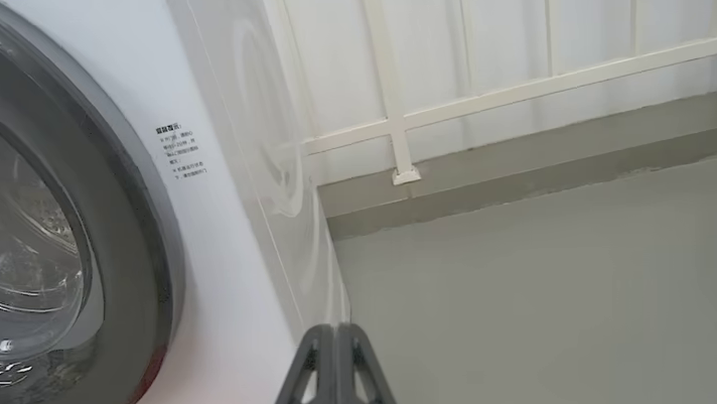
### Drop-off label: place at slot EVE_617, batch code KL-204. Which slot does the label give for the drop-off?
The label gives slot EVE_617.

### Find the depth of the white railing @ (580, 68). Answer in a sentence.
Relative to the camera, the white railing @ (580, 68) sits at a depth of 1.40 m.

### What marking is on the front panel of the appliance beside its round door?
There is a small block of dark printed text in Chinese characters.

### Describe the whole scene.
A white front-loading washing machine with a round, dark-rimmed door stands on the left. To its right is a plain grey floor with a raised ledge, and a cream-white railing runs along the top. The tip of a grey gripper shows at the bottom edge.

### Give the depth of the spot at (120, 258) relative to the camera. Answer in a sentence.
In this image, the depth of the spot at (120, 258) is roughly 0.43 m.

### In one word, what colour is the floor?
Grey

### From the camera, how far is the spot at (581, 24)? Answer in a sentence.
The z-distance from the camera to the spot at (581, 24) is 1.38 m.

